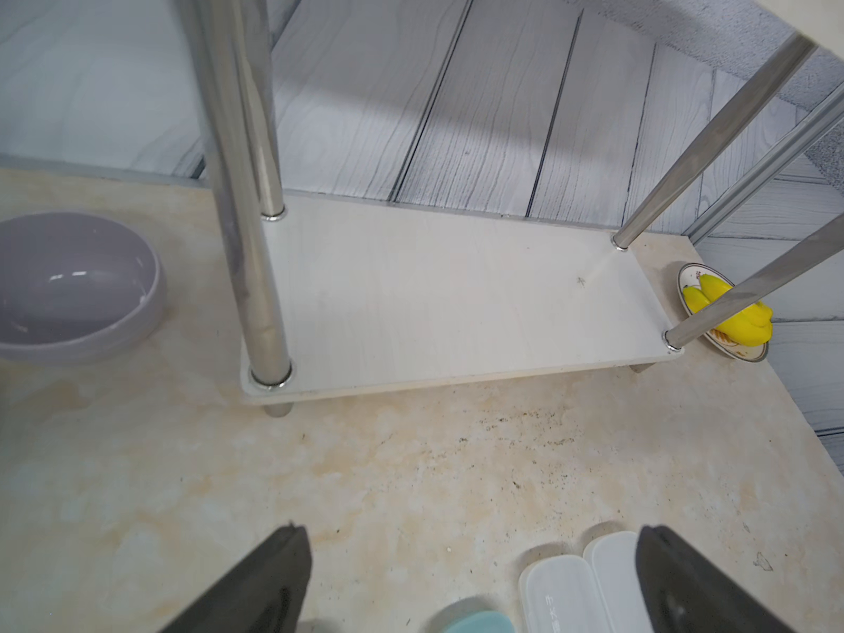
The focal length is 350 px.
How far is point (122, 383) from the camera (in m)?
0.278
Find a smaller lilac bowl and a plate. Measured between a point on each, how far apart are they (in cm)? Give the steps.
Smaller lilac bowl: at (54, 282), depth ~ 27.3 cm
Plate: at (743, 352), depth ~ 60.1 cm
Gap across the image ~ 79.3 cm
Depth gap = 60.1 - 27.3 = 32.8 cm
Total distance = sqrt(gap across the image**2 + depth gap**2) = sqrt(79.3**2 + 32.8**2) = 85.8 cm
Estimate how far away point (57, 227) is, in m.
0.263
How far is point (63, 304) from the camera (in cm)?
27.5
